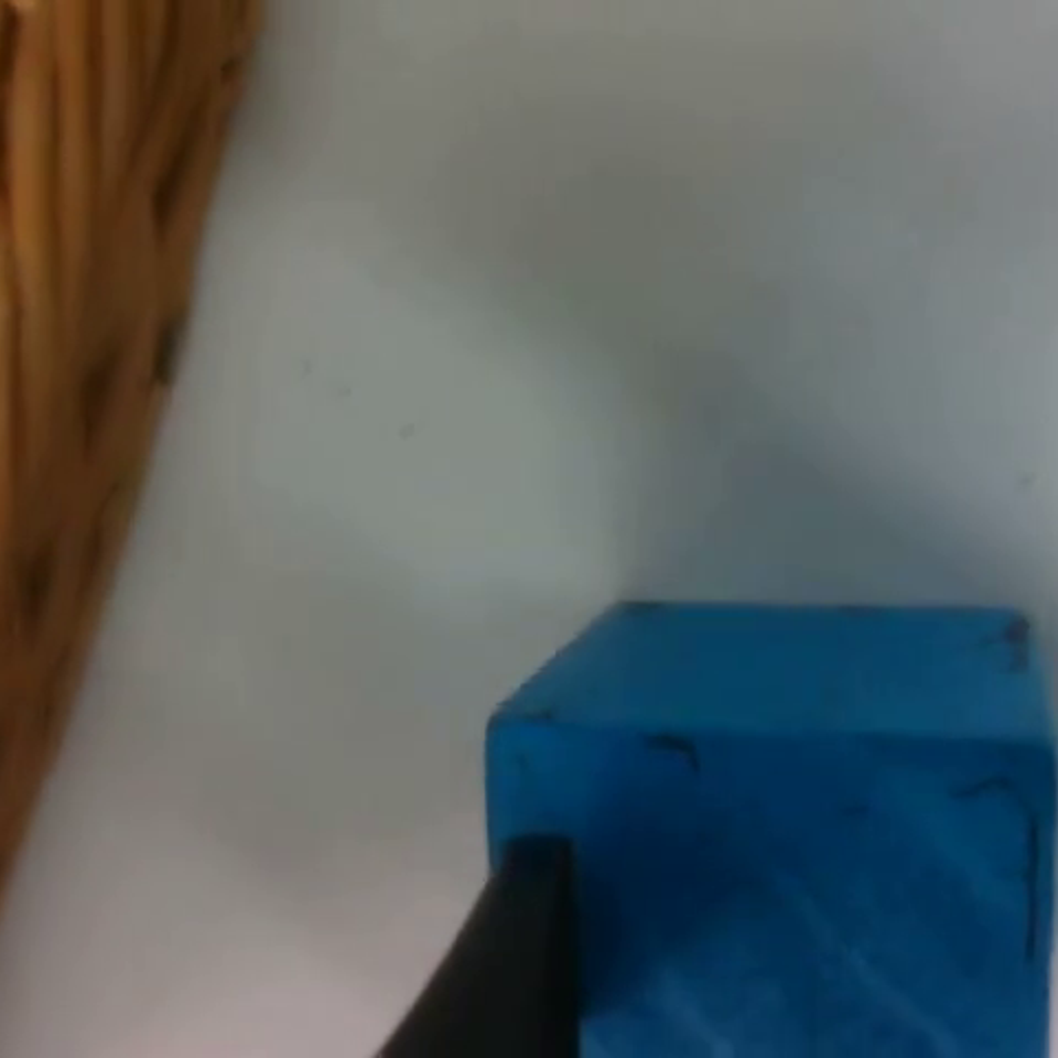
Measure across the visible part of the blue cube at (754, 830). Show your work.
Physical span ≈ 4.6 cm
Edge pixels: (488, 830), (1054, 830)
Span in pixels = 1054 − 488 = 566 px
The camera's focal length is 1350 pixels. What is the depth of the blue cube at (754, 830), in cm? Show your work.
Distance from the camera = focal length × physical span / span in pixels = 1350 × 4.6 / 566 = 11.0 cm
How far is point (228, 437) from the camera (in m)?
0.170
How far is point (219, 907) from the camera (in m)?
0.184
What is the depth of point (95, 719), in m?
0.183
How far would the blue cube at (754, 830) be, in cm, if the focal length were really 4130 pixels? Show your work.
Distance from the camera = focal length × physical span / span in pixels = 4130 × 4.6 / 566 = 33.6 cm
